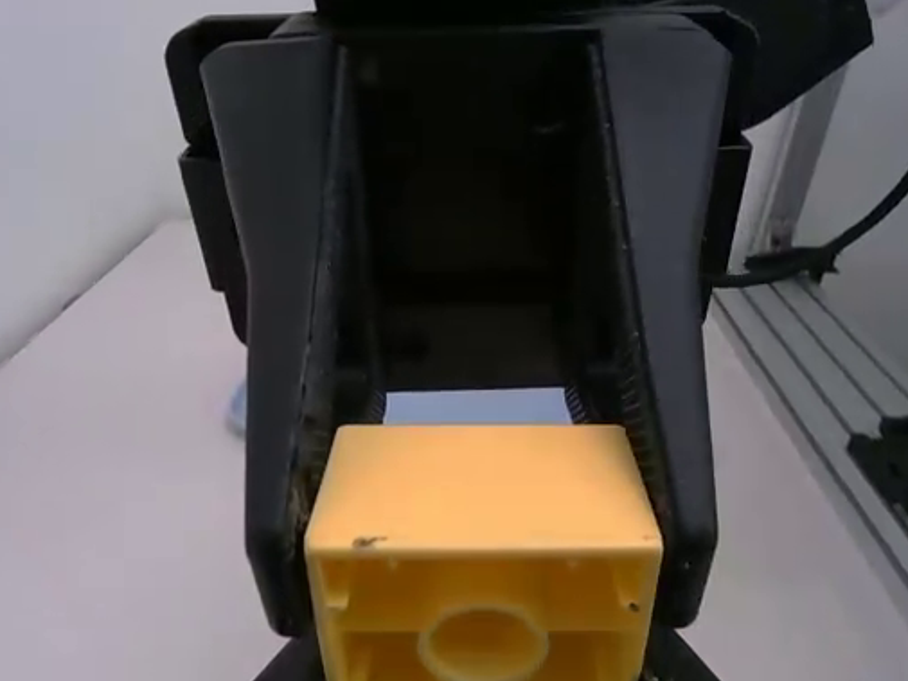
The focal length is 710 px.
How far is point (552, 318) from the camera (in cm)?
13.8
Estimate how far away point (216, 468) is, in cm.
50.1
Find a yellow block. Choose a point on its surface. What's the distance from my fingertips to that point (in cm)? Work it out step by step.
Where the fingertips would meet: pixel (488, 631), depth: about 9.5 cm
Yellow block: pixel (484, 487), depth: about 6.8 cm
Forward = object depth - fingertip depth = 6.8 - 9.5 = -2.7 cm
Right of the fingertips: about 0.0 cm
Down from the fingertips: about -2.4 cm
Total distance = sqrt(forward^2 + right^2 + down^2) = sqrt((-2.7)^2 + 0.0^2 + (-2.4)^2) = 3.6 cm
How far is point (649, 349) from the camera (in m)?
0.073
